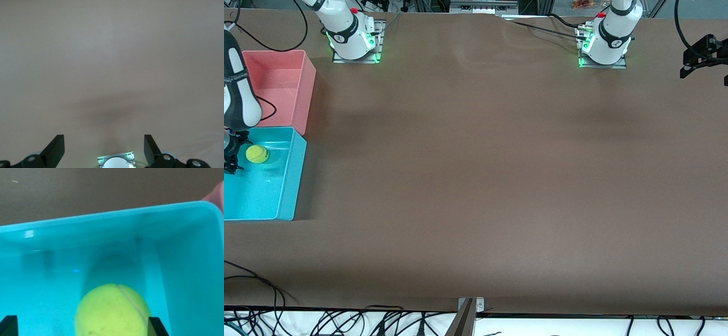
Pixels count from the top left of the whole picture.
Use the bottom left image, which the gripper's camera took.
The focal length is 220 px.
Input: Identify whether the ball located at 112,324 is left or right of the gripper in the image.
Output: Right
